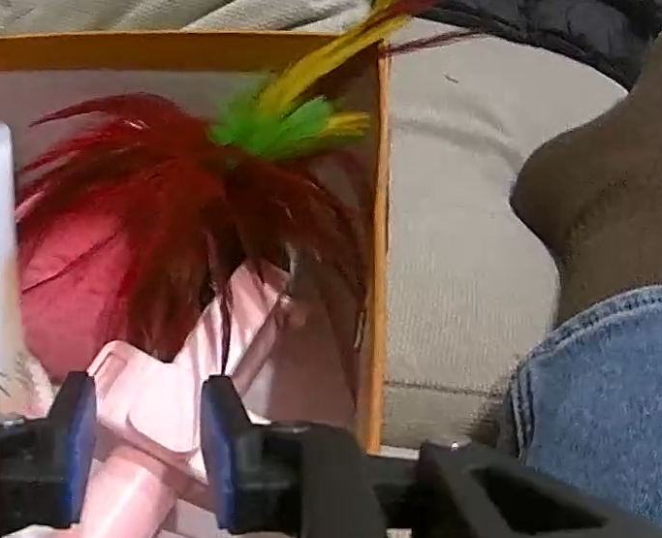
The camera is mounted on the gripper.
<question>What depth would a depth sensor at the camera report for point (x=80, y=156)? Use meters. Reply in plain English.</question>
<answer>0.249 meters or so.</answer>
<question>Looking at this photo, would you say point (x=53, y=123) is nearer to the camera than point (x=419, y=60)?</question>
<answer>Yep.</answer>
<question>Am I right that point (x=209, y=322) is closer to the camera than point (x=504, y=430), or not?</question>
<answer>Yep.</answer>
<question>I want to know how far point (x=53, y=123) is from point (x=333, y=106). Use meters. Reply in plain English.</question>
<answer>0.120 meters</answer>
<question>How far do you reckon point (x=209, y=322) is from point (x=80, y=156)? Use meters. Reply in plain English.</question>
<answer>About 0.078 meters.</answer>
